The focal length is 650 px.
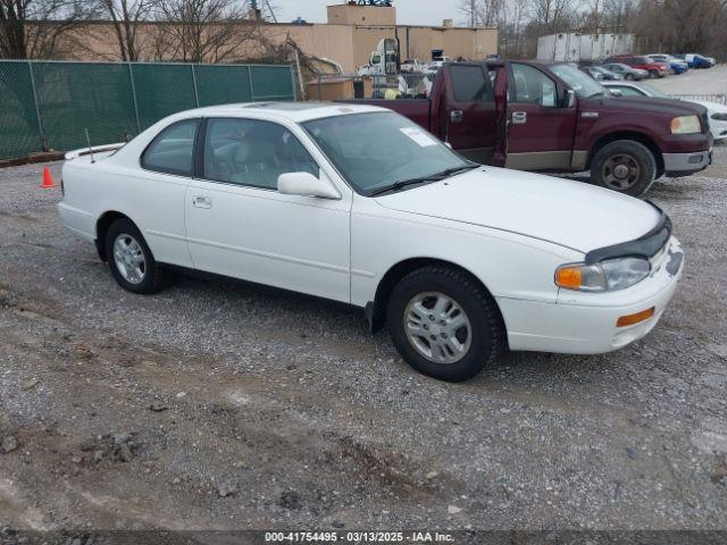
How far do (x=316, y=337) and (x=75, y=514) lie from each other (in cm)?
202

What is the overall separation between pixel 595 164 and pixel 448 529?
277 inches

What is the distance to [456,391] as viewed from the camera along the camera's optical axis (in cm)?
371

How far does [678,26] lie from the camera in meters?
67.8

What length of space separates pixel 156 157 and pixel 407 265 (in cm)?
240

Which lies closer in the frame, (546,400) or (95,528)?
(95,528)

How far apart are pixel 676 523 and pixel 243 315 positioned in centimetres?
325

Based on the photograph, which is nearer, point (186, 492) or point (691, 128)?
point (186, 492)

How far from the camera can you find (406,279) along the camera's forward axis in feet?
12.3

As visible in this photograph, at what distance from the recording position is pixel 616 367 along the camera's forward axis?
12.9ft

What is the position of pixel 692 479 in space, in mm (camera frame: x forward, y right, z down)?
(2914, 1481, 934)

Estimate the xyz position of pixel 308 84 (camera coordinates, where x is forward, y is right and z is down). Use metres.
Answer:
(30.11, -2.56, -8.75)

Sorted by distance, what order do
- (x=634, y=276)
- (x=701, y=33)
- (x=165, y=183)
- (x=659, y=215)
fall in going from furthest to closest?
(x=701, y=33), (x=165, y=183), (x=659, y=215), (x=634, y=276)

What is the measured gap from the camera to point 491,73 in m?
9.35

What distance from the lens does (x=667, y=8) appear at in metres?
67.2

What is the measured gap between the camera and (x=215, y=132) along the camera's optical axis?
15.5 feet

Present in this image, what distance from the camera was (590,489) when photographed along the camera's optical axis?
113 inches

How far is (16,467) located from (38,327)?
6.13 feet

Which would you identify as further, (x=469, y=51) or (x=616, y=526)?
(x=469, y=51)

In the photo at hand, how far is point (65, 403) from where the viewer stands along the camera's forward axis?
144 inches

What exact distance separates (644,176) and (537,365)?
5344 mm

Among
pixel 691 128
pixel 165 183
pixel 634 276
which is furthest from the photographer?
pixel 691 128

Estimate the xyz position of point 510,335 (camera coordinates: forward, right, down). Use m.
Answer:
(3.51, 0.80, 0.34)
